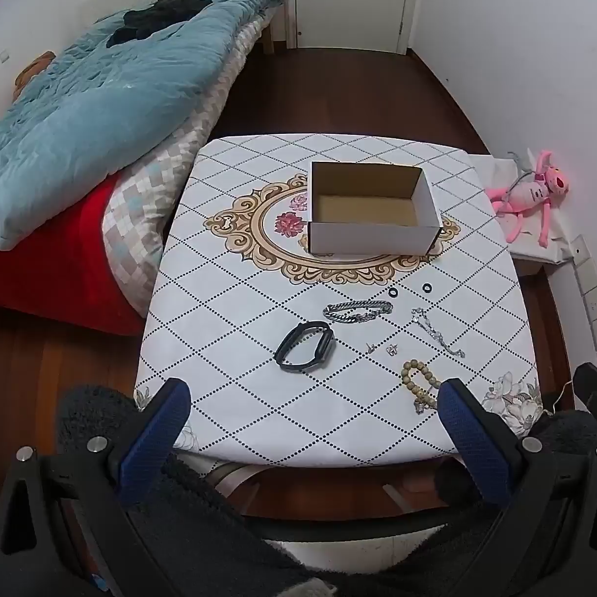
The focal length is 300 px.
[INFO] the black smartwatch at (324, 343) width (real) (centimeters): 5.4
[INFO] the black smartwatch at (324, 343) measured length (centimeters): 7.6
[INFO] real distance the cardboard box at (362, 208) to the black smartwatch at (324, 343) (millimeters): 230
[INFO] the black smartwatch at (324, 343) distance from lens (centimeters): 36.1
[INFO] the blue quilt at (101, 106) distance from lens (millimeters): 379
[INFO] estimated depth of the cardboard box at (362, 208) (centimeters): 46.3
